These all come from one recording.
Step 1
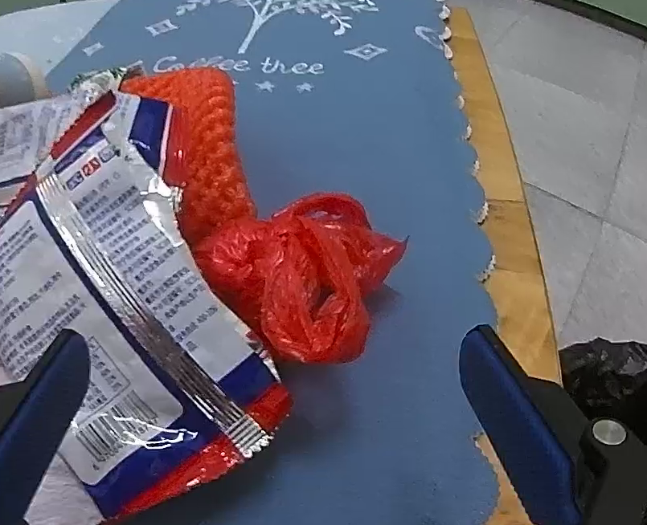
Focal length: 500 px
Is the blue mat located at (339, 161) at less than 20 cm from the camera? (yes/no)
no
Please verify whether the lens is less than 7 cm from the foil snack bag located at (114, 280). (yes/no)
no
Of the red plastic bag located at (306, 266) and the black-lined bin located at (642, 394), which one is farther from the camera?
the black-lined bin
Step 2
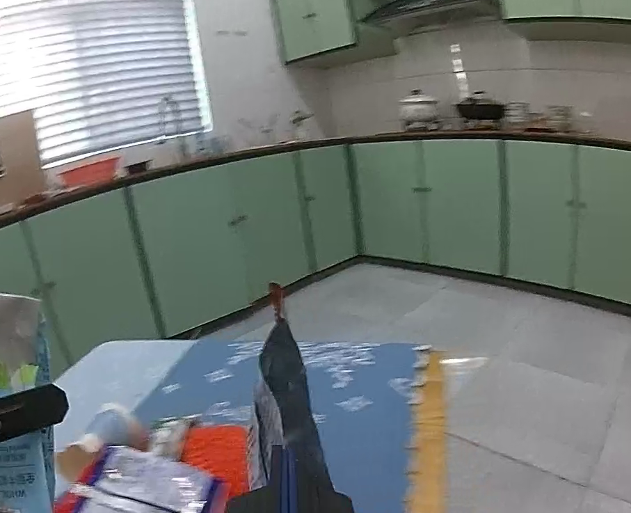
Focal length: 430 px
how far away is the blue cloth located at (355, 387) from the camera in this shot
45.7 cm
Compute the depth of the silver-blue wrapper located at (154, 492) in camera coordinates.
24.5 cm
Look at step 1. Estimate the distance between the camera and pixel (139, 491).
12.9 cm
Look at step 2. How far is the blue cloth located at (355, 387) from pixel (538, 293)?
180.1 cm
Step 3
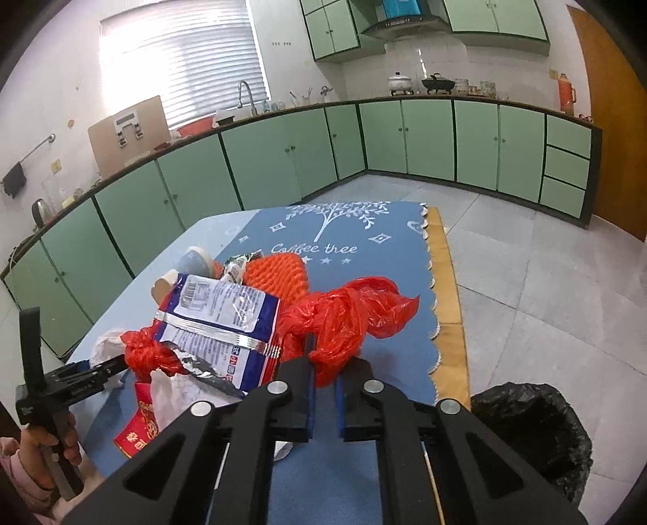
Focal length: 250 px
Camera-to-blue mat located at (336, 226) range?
38.5 cm
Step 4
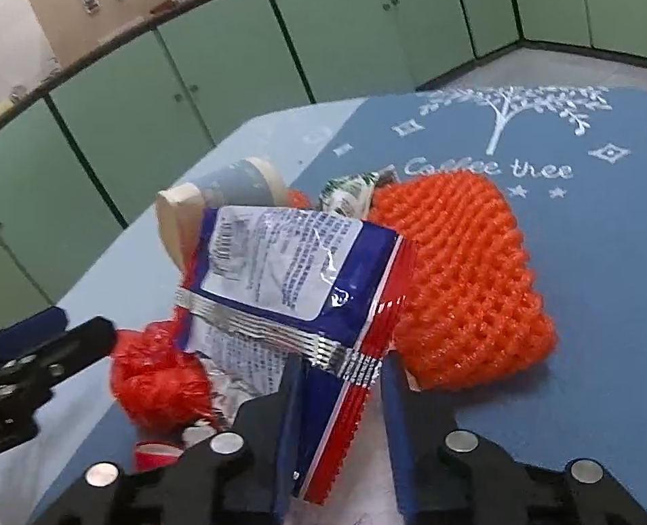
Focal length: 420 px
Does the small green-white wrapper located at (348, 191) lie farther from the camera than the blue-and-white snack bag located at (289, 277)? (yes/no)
yes
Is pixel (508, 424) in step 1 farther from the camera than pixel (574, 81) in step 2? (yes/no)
no
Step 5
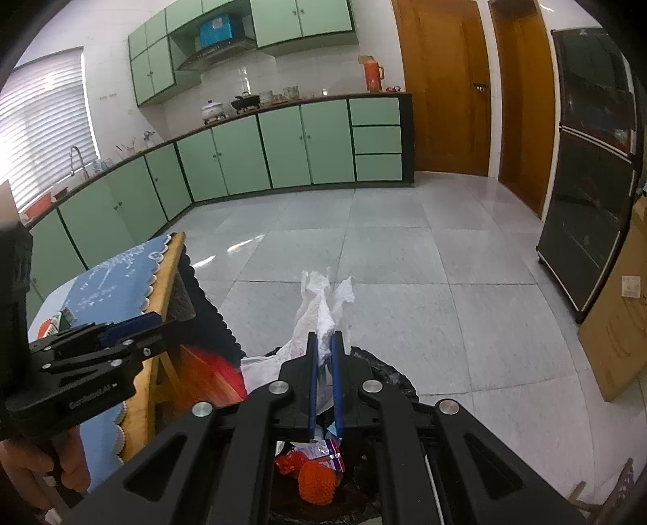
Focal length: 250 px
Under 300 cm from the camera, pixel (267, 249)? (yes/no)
yes
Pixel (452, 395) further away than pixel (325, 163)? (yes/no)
no
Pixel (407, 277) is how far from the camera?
101.8 cm
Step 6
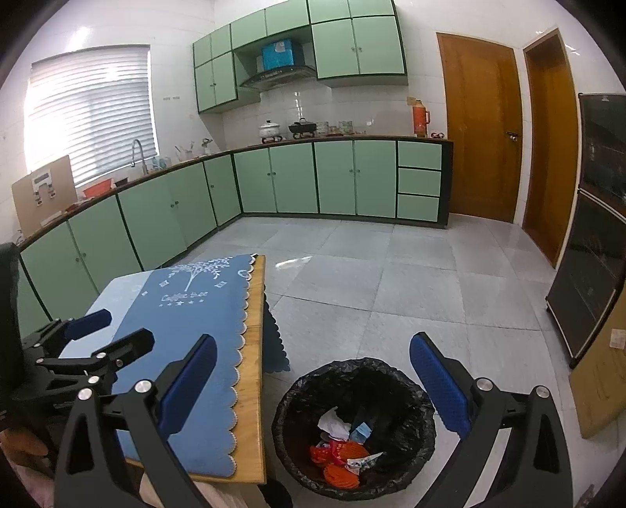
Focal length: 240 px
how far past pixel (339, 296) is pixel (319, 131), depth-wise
70.4 cm
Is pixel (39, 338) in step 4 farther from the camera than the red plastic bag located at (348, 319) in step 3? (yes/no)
yes
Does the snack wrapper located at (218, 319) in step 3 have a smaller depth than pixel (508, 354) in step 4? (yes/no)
no
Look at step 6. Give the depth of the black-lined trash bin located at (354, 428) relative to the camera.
56.9 cm
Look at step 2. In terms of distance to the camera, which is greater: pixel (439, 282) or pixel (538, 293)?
pixel (439, 282)
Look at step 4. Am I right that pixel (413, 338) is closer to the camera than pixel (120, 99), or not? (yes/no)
yes
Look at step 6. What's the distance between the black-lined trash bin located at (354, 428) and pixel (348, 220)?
186.5 cm
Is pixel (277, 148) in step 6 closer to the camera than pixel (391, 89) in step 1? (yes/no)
no
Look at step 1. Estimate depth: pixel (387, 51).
33.8 cm
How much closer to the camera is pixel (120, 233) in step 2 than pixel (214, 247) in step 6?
44.7 cm
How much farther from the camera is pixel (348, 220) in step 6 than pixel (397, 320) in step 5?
134.8 cm
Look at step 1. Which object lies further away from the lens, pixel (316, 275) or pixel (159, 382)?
pixel (316, 275)
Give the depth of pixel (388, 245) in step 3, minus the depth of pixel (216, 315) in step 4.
16.3 cm
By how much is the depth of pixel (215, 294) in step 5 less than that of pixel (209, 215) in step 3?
34.0 cm
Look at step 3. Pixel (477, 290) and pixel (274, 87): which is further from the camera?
pixel (274, 87)
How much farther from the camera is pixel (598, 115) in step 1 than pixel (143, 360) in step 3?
97.3 cm
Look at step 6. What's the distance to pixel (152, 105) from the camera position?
162.8 cm
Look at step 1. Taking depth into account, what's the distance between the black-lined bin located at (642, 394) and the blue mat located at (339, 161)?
37.1 cm
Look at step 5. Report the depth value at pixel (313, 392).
8.3 cm
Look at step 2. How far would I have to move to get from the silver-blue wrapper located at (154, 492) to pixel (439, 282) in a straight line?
210.4 cm
